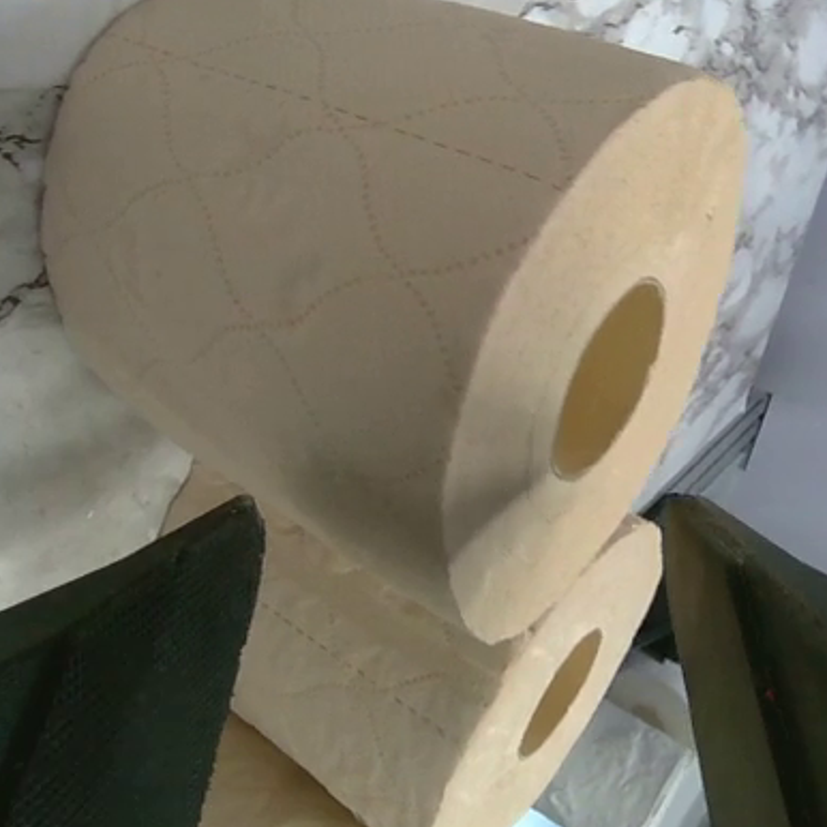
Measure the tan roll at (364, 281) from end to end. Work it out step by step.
Real size ≈ 14.1 cm
Edge pixels: (45, 179), (687, 385)
Size in pixels = sqrt((687 - 45)^2 + (385 - 179)^2) = 674 px
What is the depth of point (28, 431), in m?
0.182
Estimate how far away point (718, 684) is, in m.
0.114
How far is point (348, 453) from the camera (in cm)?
12.7
